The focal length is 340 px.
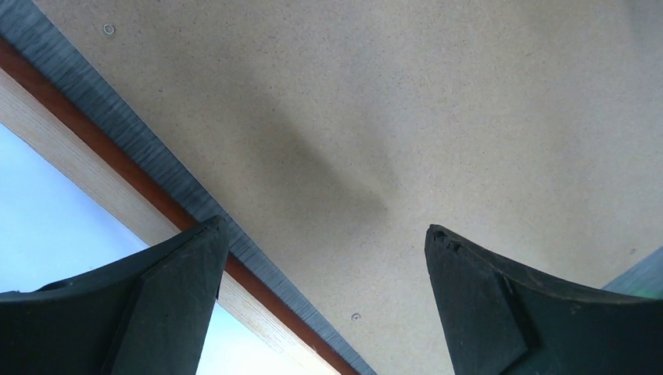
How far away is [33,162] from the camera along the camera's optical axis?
13.0 centimetres

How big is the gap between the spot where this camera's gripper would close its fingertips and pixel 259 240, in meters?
0.036

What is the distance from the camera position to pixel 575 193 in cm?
20.6

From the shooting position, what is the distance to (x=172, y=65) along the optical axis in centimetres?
13.0

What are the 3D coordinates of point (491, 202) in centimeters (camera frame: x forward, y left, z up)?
(19.3, -9.2, -0.8)

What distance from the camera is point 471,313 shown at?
10.0cm

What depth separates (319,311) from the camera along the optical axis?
7.46 inches

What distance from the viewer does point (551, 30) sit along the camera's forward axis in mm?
165

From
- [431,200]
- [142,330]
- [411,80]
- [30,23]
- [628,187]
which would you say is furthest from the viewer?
[628,187]

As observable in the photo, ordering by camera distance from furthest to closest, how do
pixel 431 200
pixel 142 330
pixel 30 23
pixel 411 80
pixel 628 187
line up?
pixel 628 187 → pixel 431 200 → pixel 411 80 → pixel 30 23 → pixel 142 330

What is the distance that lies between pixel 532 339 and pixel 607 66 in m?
0.181

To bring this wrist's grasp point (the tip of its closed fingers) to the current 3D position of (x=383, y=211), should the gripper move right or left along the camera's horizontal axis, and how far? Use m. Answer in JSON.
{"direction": "right", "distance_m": 0.030}

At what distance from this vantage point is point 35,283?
148mm

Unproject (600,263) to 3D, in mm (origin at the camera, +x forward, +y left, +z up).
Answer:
(236, -190, -53)

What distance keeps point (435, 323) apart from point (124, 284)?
0.191m

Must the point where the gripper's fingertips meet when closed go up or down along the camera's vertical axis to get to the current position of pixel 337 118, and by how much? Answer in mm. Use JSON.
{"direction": "up", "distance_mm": 50}

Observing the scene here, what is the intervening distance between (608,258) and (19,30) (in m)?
0.343

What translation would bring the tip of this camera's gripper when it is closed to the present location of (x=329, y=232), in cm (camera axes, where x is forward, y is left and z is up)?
(2.3, -0.2, -0.4)

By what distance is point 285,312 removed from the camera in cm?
18.0

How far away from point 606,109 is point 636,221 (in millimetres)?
95

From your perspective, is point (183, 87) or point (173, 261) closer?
point (173, 261)

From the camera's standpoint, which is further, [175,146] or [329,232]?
[329,232]

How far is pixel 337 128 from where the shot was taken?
6.11 inches

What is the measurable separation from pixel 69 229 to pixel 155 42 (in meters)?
0.087

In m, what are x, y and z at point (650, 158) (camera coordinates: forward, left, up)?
(0.212, -0.203, 0.019)

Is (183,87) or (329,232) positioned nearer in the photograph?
(183,87)
